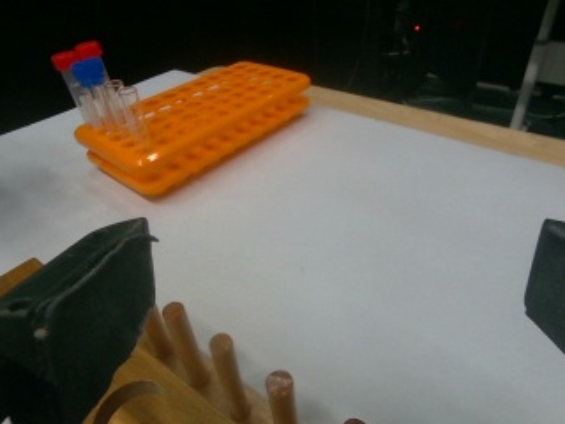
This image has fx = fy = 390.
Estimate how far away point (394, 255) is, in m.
0.286
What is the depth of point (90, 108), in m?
0.358
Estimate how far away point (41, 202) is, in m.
0.371
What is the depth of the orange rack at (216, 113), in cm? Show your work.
True size ≈ 24.6 cm
Opposite edges: (100, 168), (308, 80)
Size in the image = √((308 - 100)² + (168 - 80)²) = 226 px
Distance = focal length · true size / size in the image = 390 · 24.6 / 226 = 42.5 cm
